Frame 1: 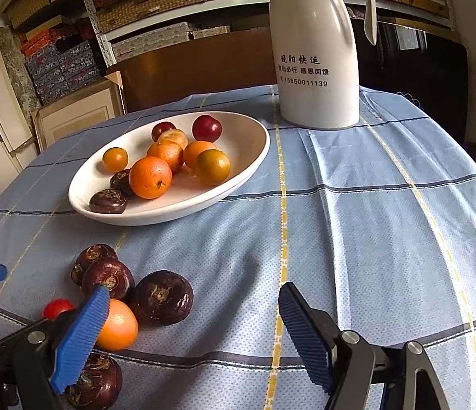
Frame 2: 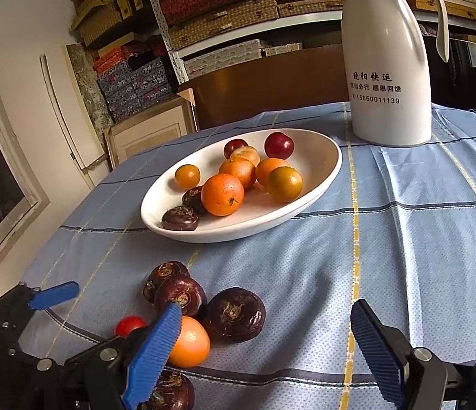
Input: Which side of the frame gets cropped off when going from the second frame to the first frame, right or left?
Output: left
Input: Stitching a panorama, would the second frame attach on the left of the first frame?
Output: yes
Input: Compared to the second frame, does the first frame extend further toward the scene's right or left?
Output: right
